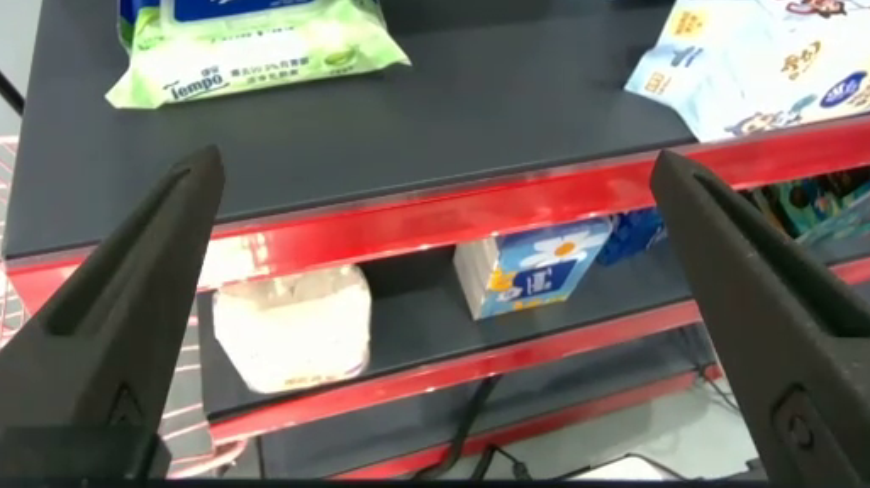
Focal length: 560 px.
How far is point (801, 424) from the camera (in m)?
0.080
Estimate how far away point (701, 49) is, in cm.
36.3
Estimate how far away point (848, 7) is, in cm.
32.5
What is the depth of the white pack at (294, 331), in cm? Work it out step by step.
Physical size ≈ 16.0 cm
Endpoints: (219, 343), (369, 320)
Size in pixels = √((369 − 219)² + (343 − 320)²) = 152 px
Distance = focal length × physical size ÷ size in pixels = 560 × 16.0 ÷ 152 = 58.9 cm
